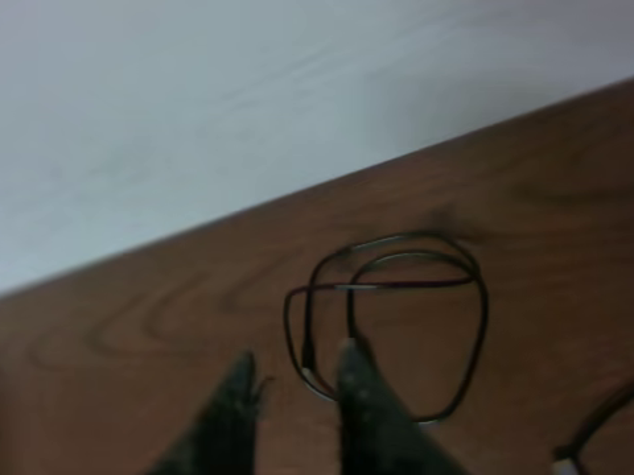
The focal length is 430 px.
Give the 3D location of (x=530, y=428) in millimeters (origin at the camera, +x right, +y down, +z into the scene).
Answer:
(151, 136, 314)

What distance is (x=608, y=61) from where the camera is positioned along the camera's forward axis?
355mm

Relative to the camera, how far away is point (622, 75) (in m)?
0.372

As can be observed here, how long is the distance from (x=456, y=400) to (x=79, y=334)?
44.7 cm

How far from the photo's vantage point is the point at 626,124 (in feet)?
1.200

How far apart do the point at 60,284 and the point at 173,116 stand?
374mm

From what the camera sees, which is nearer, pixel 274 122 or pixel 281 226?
pixel 274 122

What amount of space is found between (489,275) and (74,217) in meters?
0.413

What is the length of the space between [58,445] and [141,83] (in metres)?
0.424

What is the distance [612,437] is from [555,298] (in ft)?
0.317

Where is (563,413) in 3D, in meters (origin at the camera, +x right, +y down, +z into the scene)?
(0.172, 0.123, 0.310)

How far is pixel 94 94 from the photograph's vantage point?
0.307m

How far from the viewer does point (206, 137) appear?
36.5cm

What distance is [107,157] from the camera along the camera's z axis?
36.8cm

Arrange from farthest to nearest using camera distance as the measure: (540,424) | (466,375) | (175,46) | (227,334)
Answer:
1. (227,334)
2. (466,375)
3. (540,424)
4. (175,46)

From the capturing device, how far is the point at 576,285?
0.337 meters

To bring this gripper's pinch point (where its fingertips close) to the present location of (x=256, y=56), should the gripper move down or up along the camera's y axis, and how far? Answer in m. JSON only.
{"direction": "up", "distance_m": 0.163}

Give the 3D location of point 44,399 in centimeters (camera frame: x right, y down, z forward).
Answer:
(-33.8, 20.1, 50.6)

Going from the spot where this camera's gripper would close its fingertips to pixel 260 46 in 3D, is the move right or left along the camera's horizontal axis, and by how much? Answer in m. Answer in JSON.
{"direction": "left", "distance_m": 0.032}

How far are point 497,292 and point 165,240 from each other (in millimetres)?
370

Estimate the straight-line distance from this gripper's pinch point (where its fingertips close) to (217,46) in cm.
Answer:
26.3

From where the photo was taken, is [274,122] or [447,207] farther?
[447,207]

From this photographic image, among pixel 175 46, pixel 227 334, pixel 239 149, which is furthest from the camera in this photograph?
pixel 227 334

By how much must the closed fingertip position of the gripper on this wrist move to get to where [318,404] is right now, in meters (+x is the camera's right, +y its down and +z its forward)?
(0.008, 0.112, 0.282)

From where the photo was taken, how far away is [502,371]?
33.4cm

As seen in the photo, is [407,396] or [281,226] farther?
[281,226]

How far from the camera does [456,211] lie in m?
0.394
